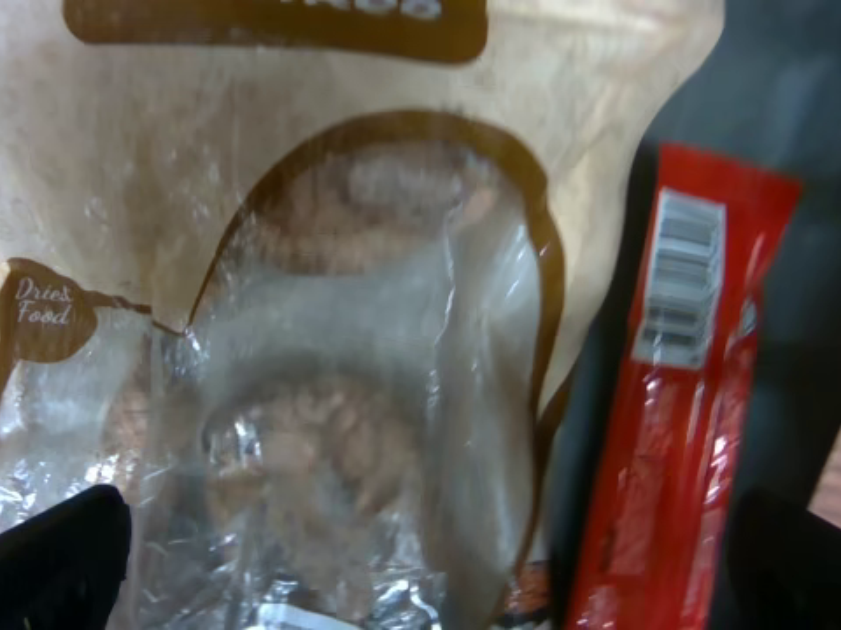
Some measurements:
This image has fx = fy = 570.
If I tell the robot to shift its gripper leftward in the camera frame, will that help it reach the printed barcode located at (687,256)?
no
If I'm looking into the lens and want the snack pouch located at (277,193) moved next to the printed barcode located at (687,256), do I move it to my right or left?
left
